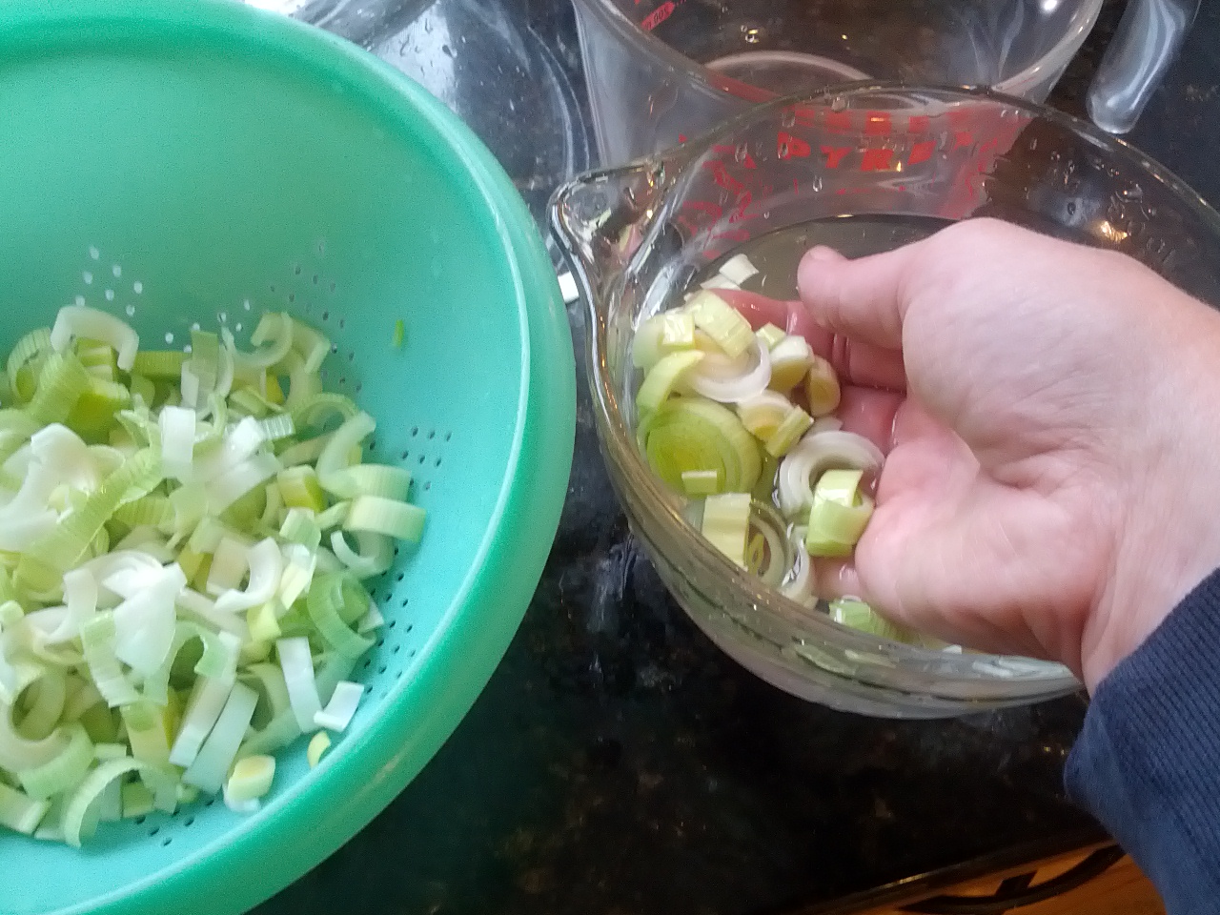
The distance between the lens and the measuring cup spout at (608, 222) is 13.6 inches.
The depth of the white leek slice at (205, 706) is 12.8 inches.
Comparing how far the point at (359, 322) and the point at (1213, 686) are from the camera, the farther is the point at (359, 322).
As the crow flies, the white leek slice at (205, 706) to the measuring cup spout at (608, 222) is 6.3 inches.
